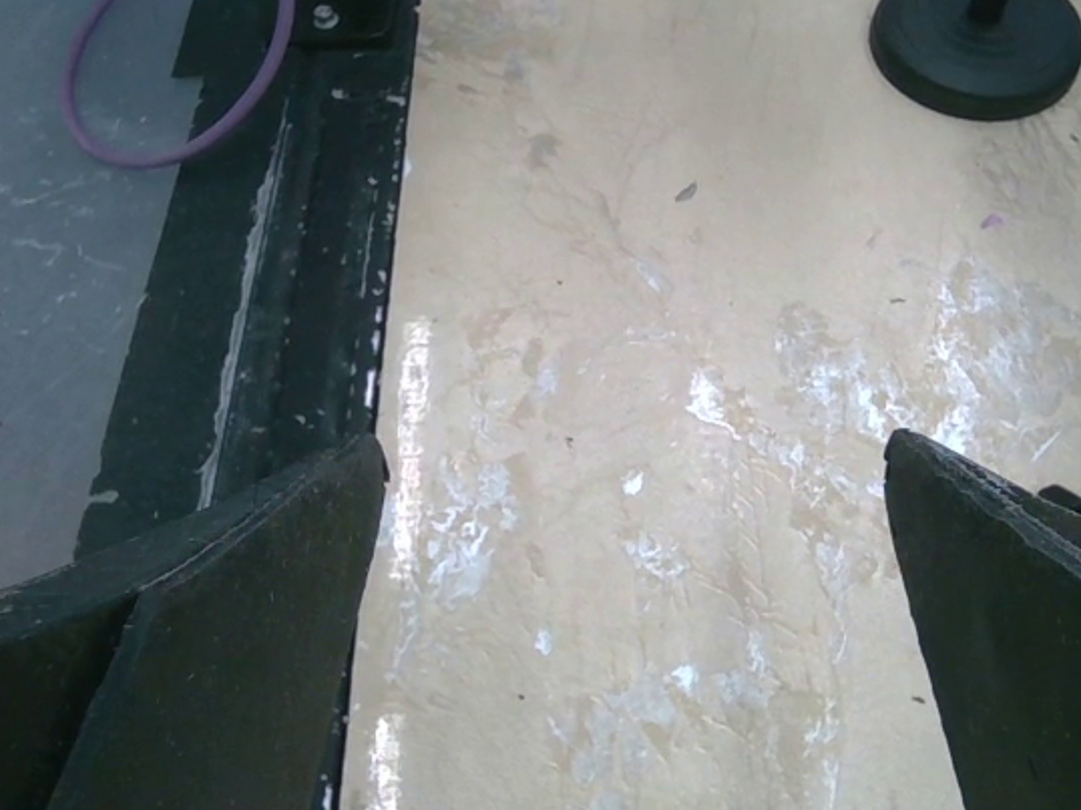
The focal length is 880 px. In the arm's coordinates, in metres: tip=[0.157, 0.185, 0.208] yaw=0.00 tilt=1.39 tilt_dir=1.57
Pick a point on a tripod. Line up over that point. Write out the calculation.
Tripod: at (977, 43)
Where the gripper would land: (643, 717)
Gap right in the image ≈ 0.175 m
Gap up in the image ≈ 0.316 m
Image right, in the arm's axes = (cos(yaw), sin(yaw)) = (cos(0.00), sin(0.00)) = (1.000, 0.000)
Image up, in the arm's axes = (-sin(yaw), cos(yaw)) = (0.000, 1.000)
Move = gap right × image right + gap up × image up = 0.175 × (1.000, 0.000) + 0.316 × (0.000, 1.000) = (0.175, 0.316) m
New position = tip + move = (0.157, 0.185) + (0.175, 0.316) = (0.332, 0.501) m
Length of the move = √(0.175² + 0.316²) = 0.361 m
Lined up already (within 0.02 m)? 0.361 ≥ 0.02, so no
